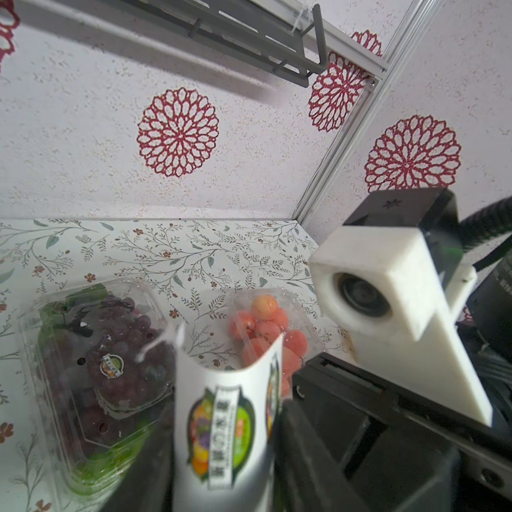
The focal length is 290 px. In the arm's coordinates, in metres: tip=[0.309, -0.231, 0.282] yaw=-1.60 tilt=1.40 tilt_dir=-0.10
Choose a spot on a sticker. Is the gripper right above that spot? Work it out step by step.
Sticker: at (220, 418)
Where the gripper would land: (239, 414)
Gap right in the picture ≈ -0.016 m
Gap up in the picture ≈ -0.014 m
Picture right, in the arm's axes = (cos(yaw), sin(yaw)) = (cos(-1.60), sin(-1.60)) = (-0.029, -1.000)
Picture up, in the arm's axes = (-sin(yaw), cos(yaw)) = (1.000, -0.029)
Move = gap right × picture right + gap up × picture up = -0.016 × (-0.029, -1.000) + (-0.014) × (1.000, -0.029) = (-0.014, 0.016) m
Goal = tip + move = (0.309, -0.231) + (-0.014, 0.016) = (0.295, -0.215) m
Length of the move = √((-0.014)² + 0.016²) = 0.021 m
Lined up (within 0.02 m)? 0.021 ≥ 0.02, so no
